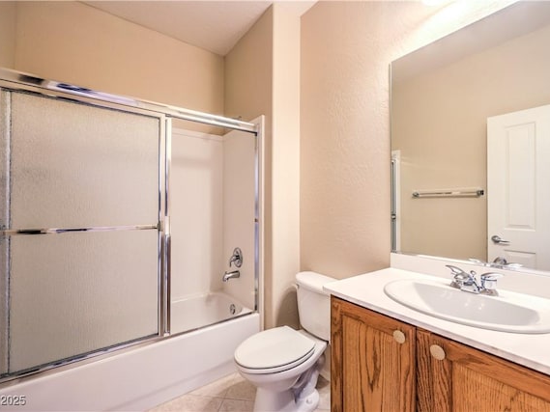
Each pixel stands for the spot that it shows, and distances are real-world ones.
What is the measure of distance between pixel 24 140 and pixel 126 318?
1.15m

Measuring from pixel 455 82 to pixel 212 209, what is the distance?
2.03 metres

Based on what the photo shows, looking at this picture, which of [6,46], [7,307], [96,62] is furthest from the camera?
[96,62]

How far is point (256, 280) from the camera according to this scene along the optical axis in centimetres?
188

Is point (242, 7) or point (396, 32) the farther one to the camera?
point (242, 7)

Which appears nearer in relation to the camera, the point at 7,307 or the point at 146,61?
the point at 7,307

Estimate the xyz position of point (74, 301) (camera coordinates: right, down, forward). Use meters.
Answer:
(-1.17, 0.56, 1.47)

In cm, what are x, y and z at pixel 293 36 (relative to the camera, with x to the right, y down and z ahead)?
(14, -130, 187)

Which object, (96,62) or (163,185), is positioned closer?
(163,185)

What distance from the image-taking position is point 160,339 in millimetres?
1506

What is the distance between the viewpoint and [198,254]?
7.62 feet

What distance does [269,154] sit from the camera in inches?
71.2

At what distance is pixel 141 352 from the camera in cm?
142

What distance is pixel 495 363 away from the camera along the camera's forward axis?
23.1 inches

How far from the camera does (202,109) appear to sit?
7.81 ft

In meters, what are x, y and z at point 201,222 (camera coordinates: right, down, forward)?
(-0.69, 0.16, 2.35)

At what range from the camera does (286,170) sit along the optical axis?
6.06 feet

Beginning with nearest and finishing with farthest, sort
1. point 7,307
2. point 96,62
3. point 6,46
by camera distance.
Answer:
point 7,307 → point 6,46 → point 96,62

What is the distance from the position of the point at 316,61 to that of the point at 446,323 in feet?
5.74

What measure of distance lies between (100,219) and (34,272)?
0.39m

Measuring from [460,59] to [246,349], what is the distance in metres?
1.77

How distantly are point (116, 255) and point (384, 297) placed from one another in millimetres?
1548

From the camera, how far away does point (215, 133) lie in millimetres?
2435
